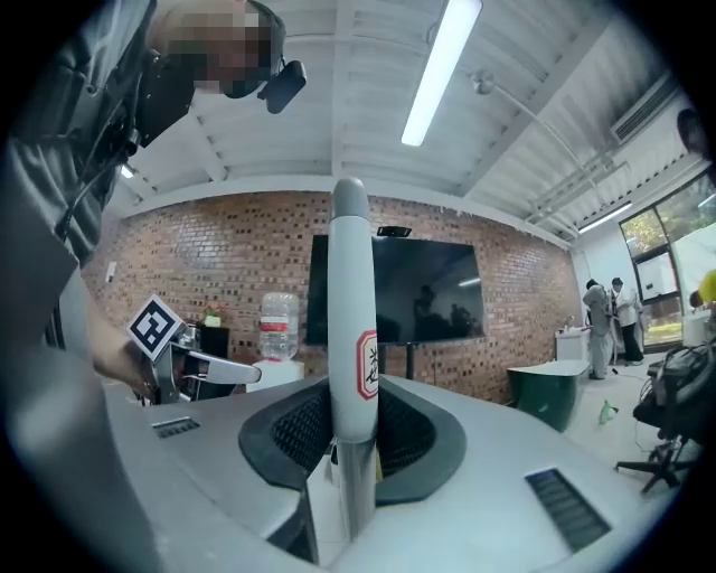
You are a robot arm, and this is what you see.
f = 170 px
the surface at (472,161) farther than the surface at (423,276) by: 0.47 meters
the surface at (273,339) z distance from camera: 1.01 meters
the surface at (416,257) z distance from camera: 1.22 meters
